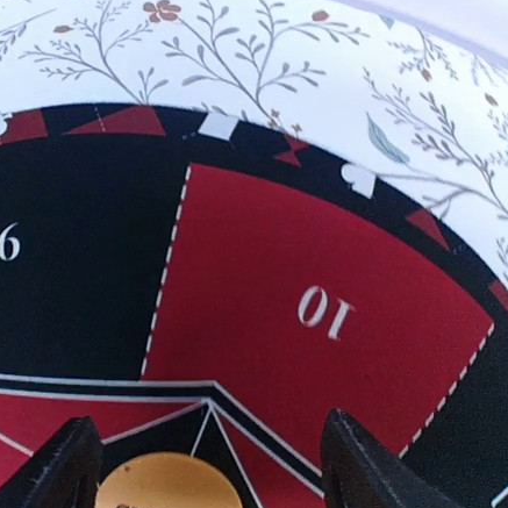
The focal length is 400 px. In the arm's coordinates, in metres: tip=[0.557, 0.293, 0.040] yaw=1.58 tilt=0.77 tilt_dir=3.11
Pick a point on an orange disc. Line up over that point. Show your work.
Orange disc: at (166, 487)
Where the gripper would land: (205, 422)
Gap right in the picture ≈ -0.012 m
Gap up in the picture ≈ -0.022 m
Picture right, in the arm's axes = (cos(yaw), sin(yaw)) = (cos(1.58), sin(1.58)) = (-0.009, 1.000)
Picture up, in the arm's axes = (-sin(yaw), cos(yaw)) = (-1.000, -0.009)
Move = gap right × picture right + gap up × picture up = -0.012 × (-0.009, 1.000) + (-0.022) × (-1.000, -0.009) = (0.022, -0.012) m
Target = tip + move = (0.557, 0.293) + (0.022, -0.012) = (0.579, 0.281) m
Length of the move = √(0.022² + (-0.012)²) = 0.025 m
Lined up to begin with (within 0.02 m)? 0.025 ≥ 0.02, so no
